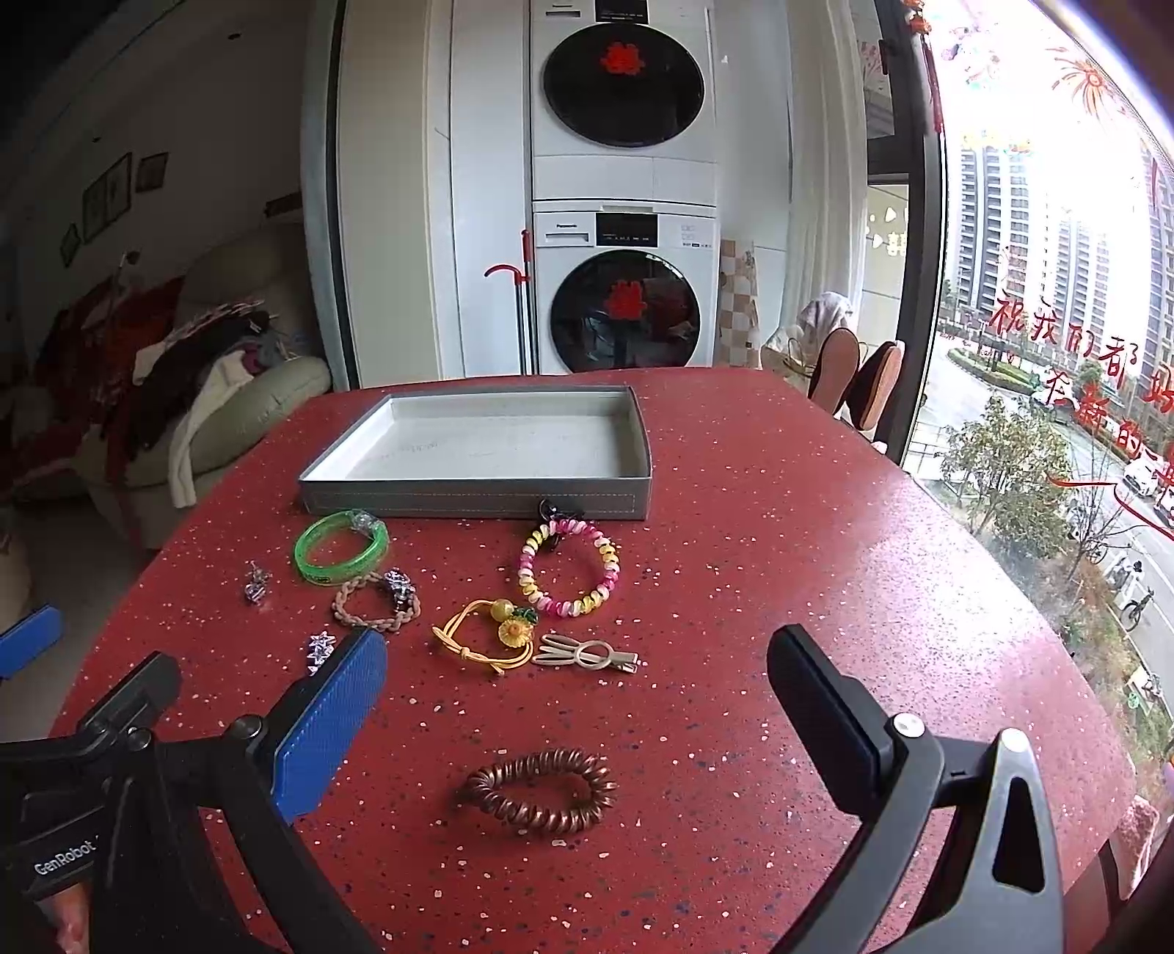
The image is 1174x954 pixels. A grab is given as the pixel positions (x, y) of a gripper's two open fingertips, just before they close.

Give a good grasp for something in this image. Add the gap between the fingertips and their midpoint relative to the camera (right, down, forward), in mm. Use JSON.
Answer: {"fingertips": [[540, 857], [548, 737]], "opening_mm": 59, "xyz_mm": [-13, 122, 159]}

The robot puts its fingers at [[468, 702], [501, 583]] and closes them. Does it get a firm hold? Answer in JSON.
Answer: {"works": true}

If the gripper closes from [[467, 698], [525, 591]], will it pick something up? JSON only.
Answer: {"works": false, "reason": "blocked"}

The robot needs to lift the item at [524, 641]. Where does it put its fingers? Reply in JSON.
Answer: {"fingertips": [[420, 650], [557, 620]]}

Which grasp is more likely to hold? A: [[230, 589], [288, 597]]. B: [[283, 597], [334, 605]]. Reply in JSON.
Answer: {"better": "A", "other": "misses"}

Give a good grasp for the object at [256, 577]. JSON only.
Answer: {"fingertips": [[233, 595], [284, 583]]}

